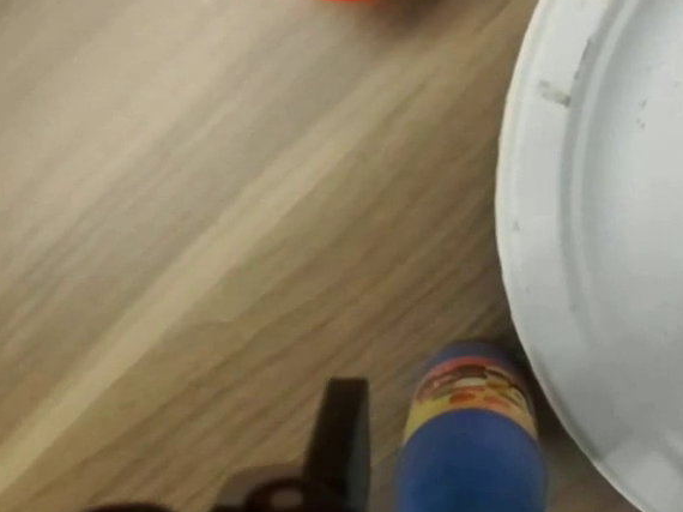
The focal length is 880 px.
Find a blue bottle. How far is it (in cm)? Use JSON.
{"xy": [471, 462], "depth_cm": 17.4}
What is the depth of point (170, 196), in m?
0.236
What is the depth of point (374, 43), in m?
0.224
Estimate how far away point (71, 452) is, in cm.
25.5
